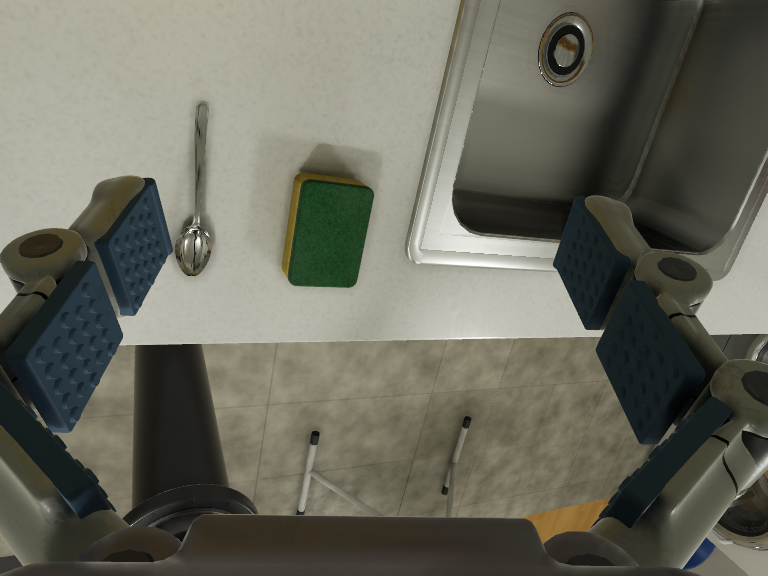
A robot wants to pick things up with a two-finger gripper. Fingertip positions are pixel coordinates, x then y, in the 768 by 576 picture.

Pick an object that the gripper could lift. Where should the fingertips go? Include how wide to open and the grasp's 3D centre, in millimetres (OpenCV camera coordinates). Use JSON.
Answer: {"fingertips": [[178, 206], [212, 207]], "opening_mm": 27, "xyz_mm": [-154, -66, 420]}

